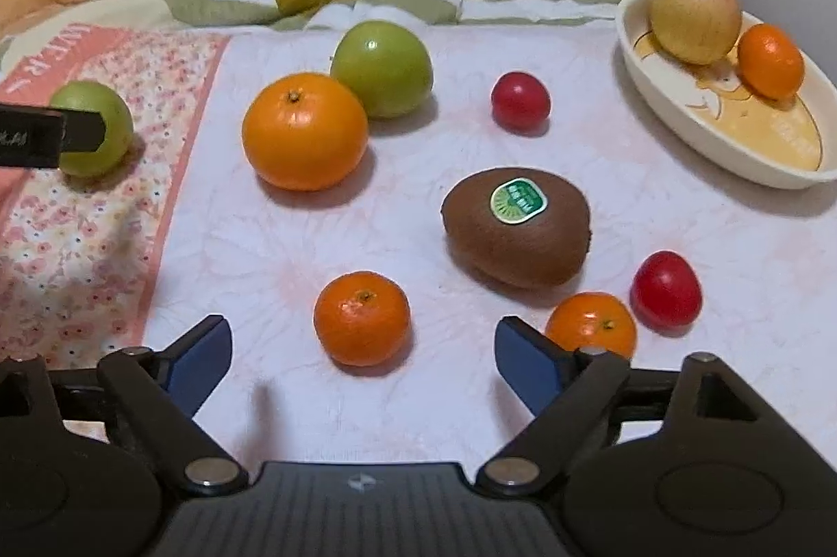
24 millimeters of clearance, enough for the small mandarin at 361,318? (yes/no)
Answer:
no
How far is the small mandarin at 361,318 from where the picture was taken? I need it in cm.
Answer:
17.8 centimeters
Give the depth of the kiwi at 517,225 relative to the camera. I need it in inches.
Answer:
7.4 inches
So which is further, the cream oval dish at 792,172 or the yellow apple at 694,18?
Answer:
the yellow apple
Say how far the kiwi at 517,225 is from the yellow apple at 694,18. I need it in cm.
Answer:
22.4 centimeters
